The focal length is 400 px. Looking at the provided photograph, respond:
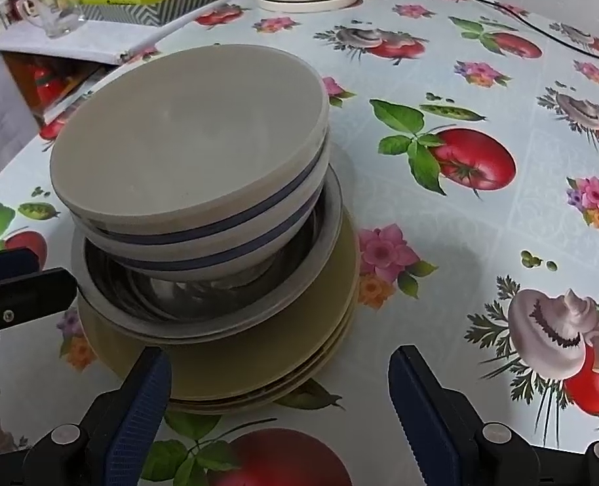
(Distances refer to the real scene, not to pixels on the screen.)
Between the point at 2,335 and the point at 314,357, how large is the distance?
21.1 centimetres

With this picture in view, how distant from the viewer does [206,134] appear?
0.560ft

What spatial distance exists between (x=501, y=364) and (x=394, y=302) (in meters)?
0.07

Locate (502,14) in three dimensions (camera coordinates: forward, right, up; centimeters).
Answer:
(45.4, 29.4, 32.5)

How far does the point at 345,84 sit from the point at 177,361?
277 mm

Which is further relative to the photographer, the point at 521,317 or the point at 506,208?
the point at 506,208

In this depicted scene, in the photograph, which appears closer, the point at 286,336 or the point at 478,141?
the point at 286,336

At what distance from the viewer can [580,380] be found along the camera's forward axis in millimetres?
170

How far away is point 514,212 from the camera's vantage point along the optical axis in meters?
0.24

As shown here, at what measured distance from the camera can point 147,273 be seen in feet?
0.44

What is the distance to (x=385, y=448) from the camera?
6.51 inches

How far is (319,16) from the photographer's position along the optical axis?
0.45 metres

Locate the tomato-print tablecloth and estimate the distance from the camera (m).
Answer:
(506, 209), 0.243 m

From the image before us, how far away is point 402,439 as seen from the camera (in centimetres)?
16.8

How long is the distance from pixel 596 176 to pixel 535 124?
0.235 ft

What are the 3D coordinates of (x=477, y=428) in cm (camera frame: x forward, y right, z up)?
(7.8, 4.1, -4.2)

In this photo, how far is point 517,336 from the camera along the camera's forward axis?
0.19 meters
